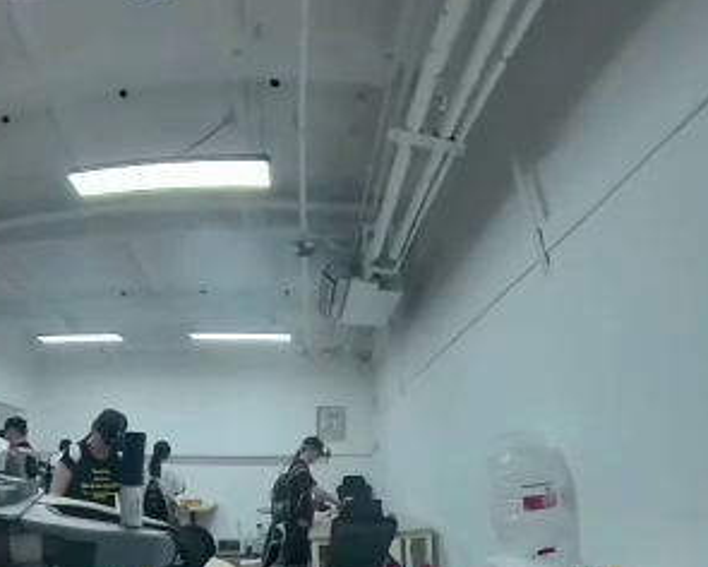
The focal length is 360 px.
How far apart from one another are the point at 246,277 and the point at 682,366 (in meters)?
4.145

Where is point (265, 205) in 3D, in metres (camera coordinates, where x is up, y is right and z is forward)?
(0.670, -0.741, 3.170)

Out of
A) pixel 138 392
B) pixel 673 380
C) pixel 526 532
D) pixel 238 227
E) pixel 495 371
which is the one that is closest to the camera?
pixel 673 380

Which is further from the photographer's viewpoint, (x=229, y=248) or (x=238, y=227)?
(x=229, y=248)

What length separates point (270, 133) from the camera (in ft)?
9.099

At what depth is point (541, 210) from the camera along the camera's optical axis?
1.633 metres

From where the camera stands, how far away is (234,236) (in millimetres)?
3656

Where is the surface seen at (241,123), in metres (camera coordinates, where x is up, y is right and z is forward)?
(1.180, -0.807, 2.681)

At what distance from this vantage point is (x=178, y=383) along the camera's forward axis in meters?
5.119

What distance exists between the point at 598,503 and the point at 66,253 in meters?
4.938

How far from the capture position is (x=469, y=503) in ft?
6.277

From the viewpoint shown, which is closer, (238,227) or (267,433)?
(238,227)

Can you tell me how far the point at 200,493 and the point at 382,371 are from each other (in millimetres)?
3222

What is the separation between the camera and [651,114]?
0.980 metres

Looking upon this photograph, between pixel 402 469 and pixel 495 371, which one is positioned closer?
pixel 495 371

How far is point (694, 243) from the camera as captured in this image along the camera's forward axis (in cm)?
79.3

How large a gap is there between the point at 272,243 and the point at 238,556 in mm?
4134

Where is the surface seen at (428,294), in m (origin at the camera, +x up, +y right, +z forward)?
(-0.079, 0.646, 3.186)

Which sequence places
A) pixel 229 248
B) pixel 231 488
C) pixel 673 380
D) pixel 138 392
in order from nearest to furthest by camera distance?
pixel 673 380 → pixel 229 248 → pixel 231 488 → pixel 138 392

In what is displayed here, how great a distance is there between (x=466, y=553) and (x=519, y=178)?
88.55 inches

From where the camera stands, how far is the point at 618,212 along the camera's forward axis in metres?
1.117

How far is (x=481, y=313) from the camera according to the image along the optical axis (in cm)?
211.8

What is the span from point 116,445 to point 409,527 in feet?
7.241
